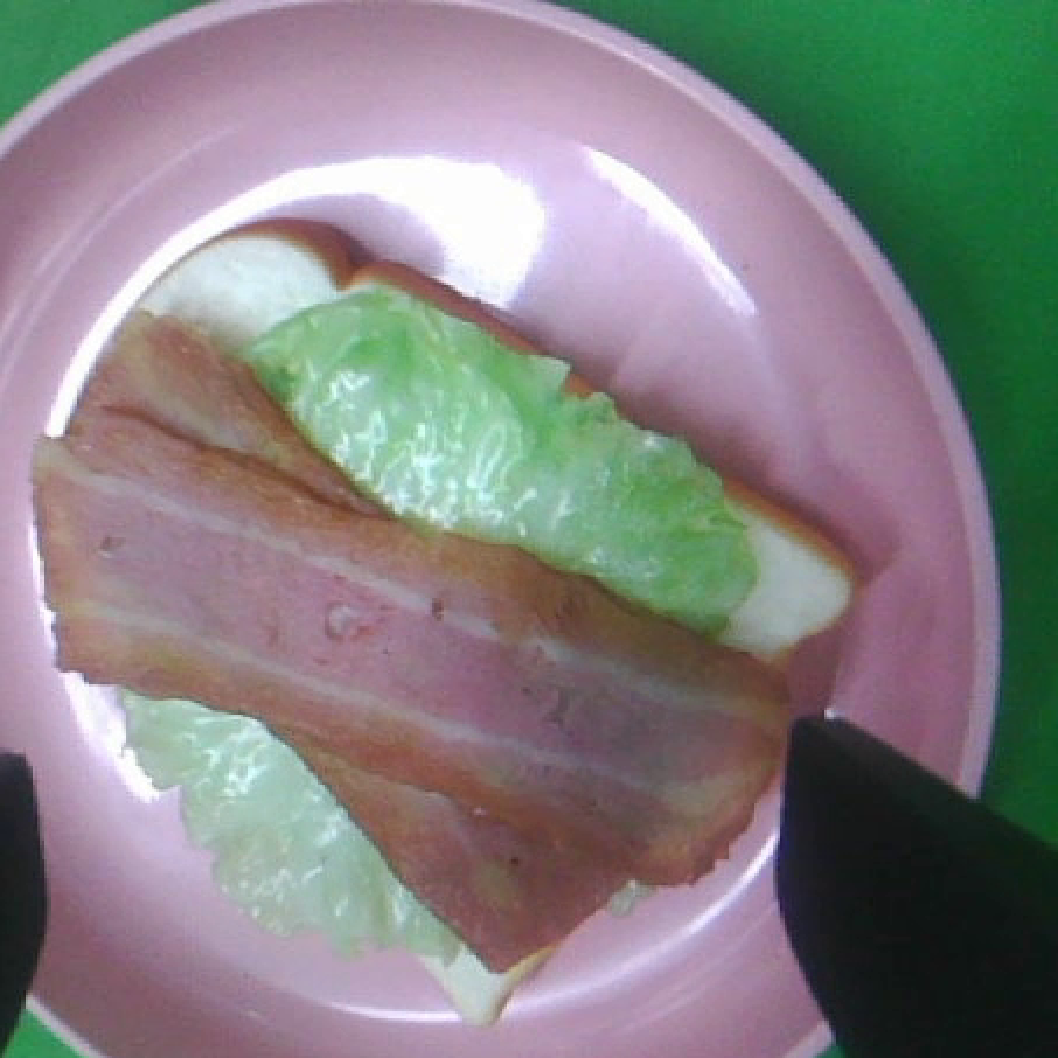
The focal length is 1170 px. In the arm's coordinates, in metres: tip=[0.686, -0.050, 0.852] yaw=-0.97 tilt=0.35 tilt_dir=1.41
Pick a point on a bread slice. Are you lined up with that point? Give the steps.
Bread slice: at (265, 269)
Going straight down, the gripper lands at: (485, 668)
Offset right in the image ~ -0.041 m
Offset up in the image ~ 0.063 m
Image right, in the arm's axes = (cos(yaw), sin(yaw)) = (cos(-0.97), sin(-0.97)) = (0.565, -0.825)
Image up, in the arm's axes = (-sin(yaw), cos(yaw)) = (0.825, 0.565)
Move = offset right * image right + offset up * image up = -0.041 * (0.565, -0.825) + 0.063 * (0.825, 0.565) = (0.029, 0.069) m
Goal = tip + move = (0.686, -0.050) + (0.029, 0.069) = (0.715, 0.019) m
Distance to move = sqrt(0.029**2 + 0.069**2) = 0.075 m
Lined up (within 0.02 m)? 0.075 >= 0.02, so no
